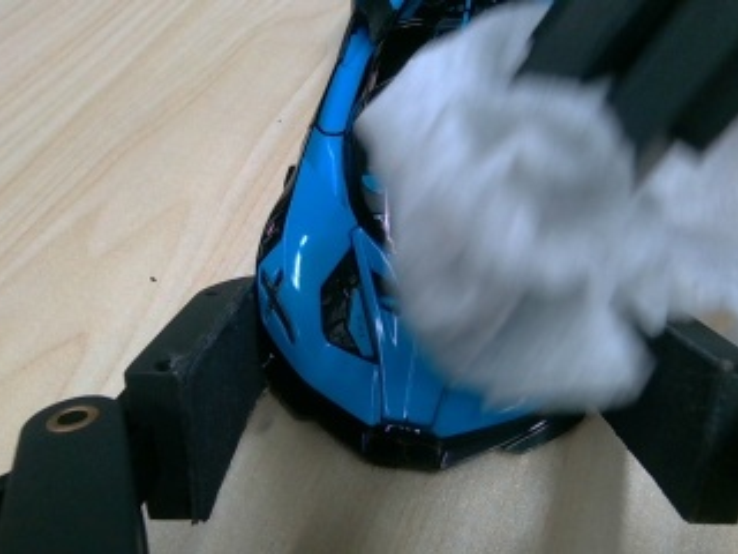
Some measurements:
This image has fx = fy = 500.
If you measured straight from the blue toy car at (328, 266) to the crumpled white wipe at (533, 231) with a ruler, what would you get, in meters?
0.036 m.
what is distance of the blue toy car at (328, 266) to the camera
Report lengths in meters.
0.088 m.
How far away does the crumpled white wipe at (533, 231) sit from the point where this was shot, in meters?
0.066 m.
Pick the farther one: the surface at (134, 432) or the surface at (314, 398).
The surface at (314, 398).
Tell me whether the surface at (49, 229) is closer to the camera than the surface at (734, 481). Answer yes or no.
No.
